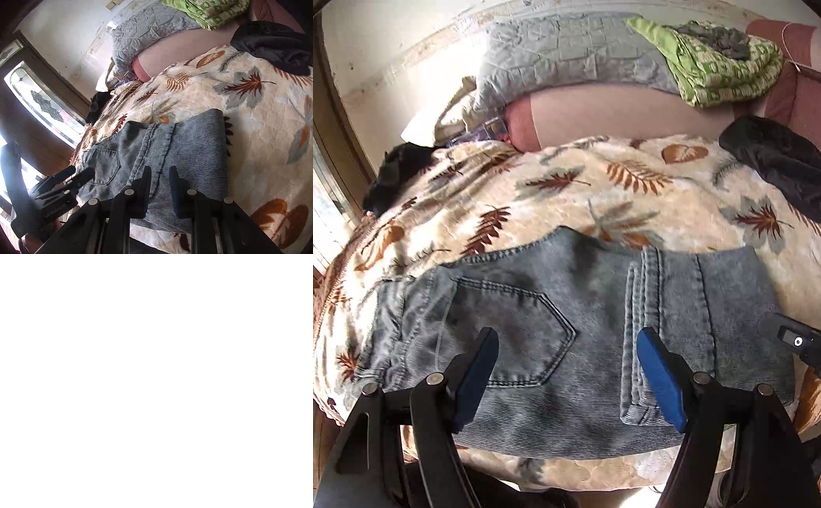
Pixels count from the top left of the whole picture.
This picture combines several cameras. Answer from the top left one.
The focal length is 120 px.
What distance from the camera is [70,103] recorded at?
1.06m

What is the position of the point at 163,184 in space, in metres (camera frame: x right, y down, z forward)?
(0.007, 0.067, 0.164)

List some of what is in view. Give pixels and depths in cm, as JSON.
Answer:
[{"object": "jeans", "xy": [176, 148], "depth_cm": 18.7}]

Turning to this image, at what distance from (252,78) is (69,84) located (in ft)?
5.29

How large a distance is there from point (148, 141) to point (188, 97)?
0.16m

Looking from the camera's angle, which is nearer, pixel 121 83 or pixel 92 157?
pixel 92 157

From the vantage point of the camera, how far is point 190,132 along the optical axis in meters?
0.19

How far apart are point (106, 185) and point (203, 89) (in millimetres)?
326

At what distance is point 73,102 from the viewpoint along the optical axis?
3.586 feet

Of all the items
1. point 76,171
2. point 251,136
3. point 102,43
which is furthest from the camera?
point 102,43

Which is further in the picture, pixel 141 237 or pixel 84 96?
pixel 84 96

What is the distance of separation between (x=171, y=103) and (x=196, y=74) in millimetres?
139

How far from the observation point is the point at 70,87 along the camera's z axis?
3.445 feet

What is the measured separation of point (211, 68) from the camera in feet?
1.04

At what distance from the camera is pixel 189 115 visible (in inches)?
10.08

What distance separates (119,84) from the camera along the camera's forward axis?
77.7 cm

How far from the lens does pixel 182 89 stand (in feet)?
1.10

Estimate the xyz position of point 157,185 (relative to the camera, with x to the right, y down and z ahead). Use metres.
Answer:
(-0.001, 0.070, 0.168)
